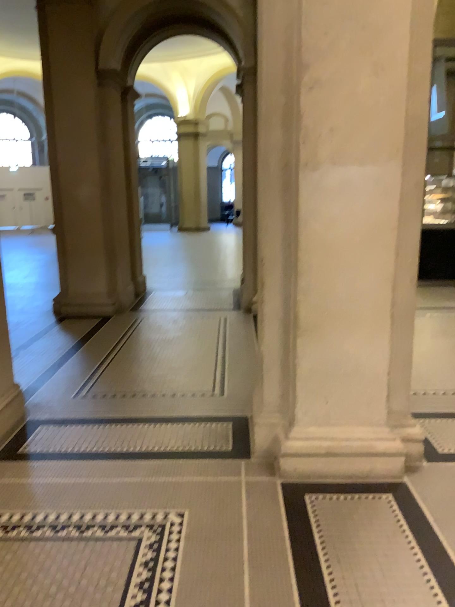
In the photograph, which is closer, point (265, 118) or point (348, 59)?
point (348, 59)

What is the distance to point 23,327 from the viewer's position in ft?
16.3

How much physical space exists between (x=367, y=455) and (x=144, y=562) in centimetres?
138

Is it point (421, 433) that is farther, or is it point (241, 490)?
point (421, 433)

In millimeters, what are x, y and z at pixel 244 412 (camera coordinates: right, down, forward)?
(131, 863, 3760)

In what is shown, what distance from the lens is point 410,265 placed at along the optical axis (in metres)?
2.94

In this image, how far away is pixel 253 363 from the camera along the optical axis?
468 cm

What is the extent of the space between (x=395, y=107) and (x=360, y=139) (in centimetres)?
24

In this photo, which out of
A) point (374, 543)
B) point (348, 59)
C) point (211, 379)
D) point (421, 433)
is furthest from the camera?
point (211, 379)

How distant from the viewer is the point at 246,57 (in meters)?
2.88

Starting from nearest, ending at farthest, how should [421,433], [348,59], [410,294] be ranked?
[348,59], [410,294], [421,433]

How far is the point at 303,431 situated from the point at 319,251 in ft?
3.44

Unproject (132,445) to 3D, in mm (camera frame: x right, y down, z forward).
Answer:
(-606, 962, 3258)

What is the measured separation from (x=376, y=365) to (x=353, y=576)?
112cm

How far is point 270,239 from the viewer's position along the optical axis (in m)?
2.81

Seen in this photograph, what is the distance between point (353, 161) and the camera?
8.65 feet

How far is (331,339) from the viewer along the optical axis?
2844 millimetres

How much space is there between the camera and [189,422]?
11.7ft

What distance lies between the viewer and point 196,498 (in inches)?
106

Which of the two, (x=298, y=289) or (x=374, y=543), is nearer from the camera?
(x=374, y=543)

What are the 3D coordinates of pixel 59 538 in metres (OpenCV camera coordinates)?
(-0.80, 1.15, 2.41)

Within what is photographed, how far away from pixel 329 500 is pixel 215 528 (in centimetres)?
64

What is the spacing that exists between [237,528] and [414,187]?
2048 mm
